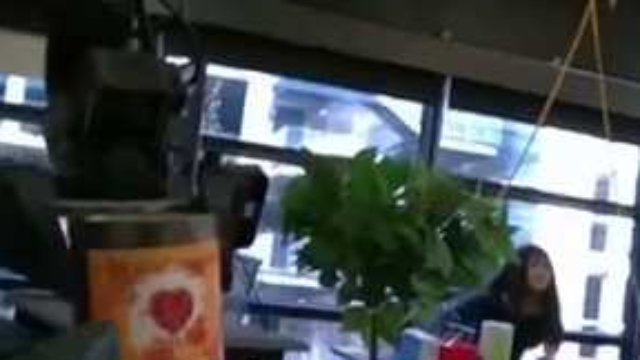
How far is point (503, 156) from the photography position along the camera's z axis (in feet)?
14.296

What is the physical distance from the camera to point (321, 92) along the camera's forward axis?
4.117m

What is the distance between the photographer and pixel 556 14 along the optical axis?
4.389 metres

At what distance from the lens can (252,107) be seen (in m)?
4.008

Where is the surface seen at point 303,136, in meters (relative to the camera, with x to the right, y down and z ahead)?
(-0.091, -0.239, 4.078)

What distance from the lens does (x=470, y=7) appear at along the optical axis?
13.900ft

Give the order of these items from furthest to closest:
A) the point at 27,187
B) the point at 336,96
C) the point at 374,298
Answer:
the point at 336,96 → the point at 374,298 → the point at 27,187

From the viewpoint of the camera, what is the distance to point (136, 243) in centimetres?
32.7

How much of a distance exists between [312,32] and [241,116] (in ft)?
1.964

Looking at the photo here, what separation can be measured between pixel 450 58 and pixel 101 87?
391.4cm

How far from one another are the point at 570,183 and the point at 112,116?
14.311ft

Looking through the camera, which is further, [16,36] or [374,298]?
[16,36]

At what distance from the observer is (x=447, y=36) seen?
417.8 cm

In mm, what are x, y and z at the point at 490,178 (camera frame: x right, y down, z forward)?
(1024, -3, 4328)

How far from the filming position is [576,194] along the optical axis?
444.6 centimetres

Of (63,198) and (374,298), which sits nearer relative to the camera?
(63,198)

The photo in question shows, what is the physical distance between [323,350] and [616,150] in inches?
91.68
